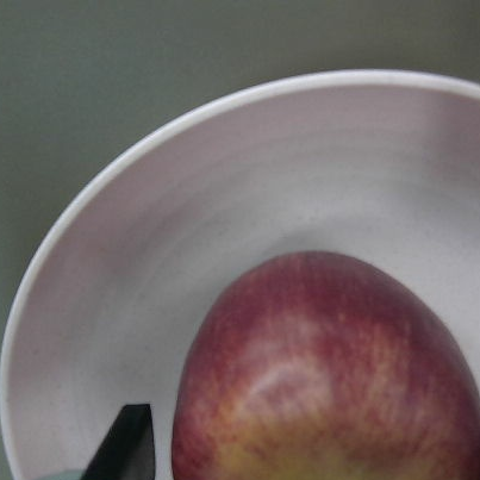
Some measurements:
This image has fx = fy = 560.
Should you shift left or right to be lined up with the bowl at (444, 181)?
Right.

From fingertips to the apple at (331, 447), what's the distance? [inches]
2.2 in.

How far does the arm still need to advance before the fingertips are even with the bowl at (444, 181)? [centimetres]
0.6 cm.

